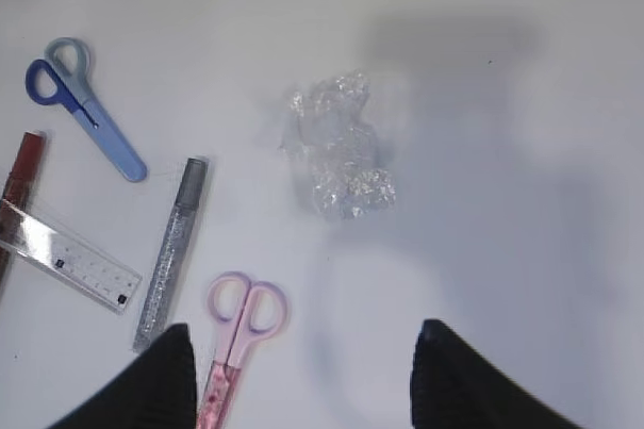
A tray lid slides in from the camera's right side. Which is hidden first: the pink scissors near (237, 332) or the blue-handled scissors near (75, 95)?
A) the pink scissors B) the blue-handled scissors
A
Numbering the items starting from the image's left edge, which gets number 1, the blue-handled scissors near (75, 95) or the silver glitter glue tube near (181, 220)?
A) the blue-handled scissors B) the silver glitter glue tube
A
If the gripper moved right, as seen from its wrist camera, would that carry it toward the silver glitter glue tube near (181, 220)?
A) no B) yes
A
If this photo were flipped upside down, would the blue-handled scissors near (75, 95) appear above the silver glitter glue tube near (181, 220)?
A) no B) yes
A
